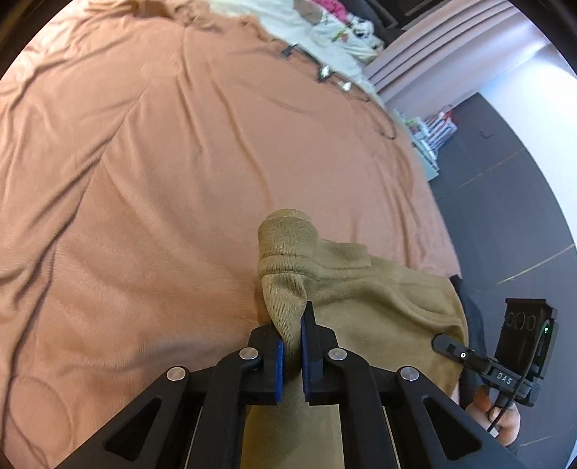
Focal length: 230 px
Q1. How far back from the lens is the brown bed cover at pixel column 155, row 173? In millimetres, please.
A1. 162 mm, roughly.

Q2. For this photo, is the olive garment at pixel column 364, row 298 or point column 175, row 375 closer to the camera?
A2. Going with point column 175, row 375.

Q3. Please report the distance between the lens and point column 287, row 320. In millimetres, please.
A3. About 99 mm from the camera.

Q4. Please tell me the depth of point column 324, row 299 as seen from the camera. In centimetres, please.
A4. The depth is 14.3 cm.

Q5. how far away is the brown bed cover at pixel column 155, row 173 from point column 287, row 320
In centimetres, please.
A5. They're about 15.2 cm apart.

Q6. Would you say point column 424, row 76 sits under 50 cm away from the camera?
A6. No

